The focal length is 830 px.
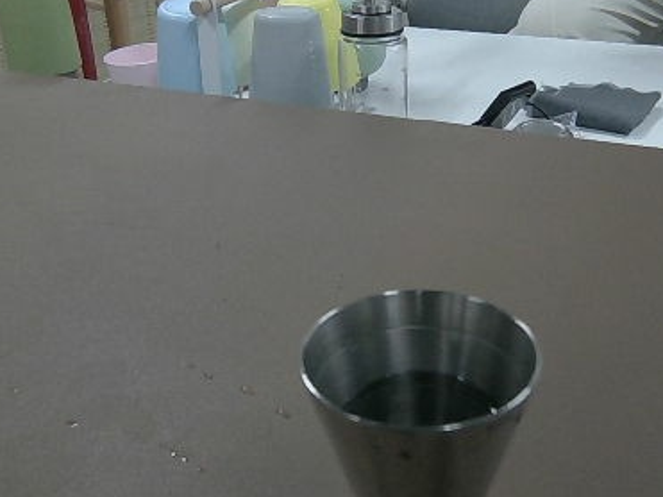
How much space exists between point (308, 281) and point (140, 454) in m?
0.134

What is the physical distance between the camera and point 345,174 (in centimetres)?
53.7

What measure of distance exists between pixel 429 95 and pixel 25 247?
63.5 centimetres

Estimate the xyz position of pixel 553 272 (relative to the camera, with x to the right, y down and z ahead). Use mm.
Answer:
(112, 12, 416)

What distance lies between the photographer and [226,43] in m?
0.737

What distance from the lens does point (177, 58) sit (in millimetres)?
740

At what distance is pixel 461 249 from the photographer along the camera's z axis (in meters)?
0.441

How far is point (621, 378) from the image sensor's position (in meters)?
0.338

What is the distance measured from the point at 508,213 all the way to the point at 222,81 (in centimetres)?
35.1

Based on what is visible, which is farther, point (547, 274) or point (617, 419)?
point (547, 274)

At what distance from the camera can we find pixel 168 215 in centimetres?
49.5

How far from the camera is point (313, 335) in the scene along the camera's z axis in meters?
0.174

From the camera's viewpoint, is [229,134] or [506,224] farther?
[229,134]

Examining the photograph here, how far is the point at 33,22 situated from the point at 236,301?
20.48 inches

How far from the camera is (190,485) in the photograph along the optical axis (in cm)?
29.9

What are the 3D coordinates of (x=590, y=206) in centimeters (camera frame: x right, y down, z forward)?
(15.1, -2.5, 47.9)

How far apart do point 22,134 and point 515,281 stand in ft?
1.312

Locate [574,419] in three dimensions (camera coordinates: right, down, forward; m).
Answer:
(0.093, 0.065, 0.317)

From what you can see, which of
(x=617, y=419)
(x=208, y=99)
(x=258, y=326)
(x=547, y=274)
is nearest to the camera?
(x=617, y=419)

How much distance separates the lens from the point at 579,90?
94.7 cm

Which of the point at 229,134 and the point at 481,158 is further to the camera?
the point at 229,134

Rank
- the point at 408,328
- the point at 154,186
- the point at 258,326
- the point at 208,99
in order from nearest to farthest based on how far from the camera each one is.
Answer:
the point at 408,328 → the point at 258,326 → the point at 154,186 → the point at 208,99

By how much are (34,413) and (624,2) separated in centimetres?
120.3
